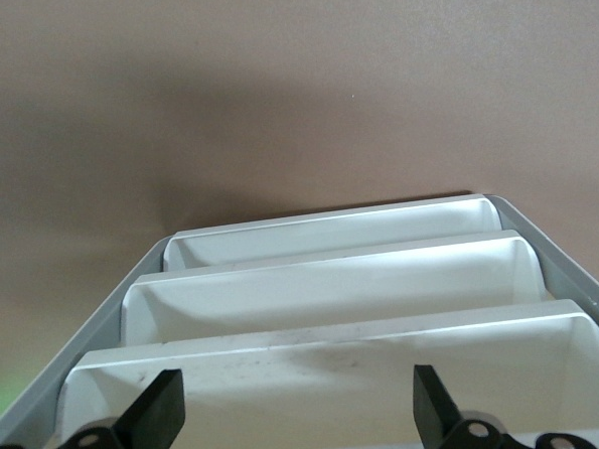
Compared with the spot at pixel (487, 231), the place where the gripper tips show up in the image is lower.
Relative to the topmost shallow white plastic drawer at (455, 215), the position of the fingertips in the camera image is lower.
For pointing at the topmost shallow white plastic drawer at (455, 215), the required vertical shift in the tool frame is up.
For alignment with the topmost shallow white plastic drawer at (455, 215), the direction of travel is right.
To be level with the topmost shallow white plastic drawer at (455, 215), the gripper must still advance 13.9 centimeters.
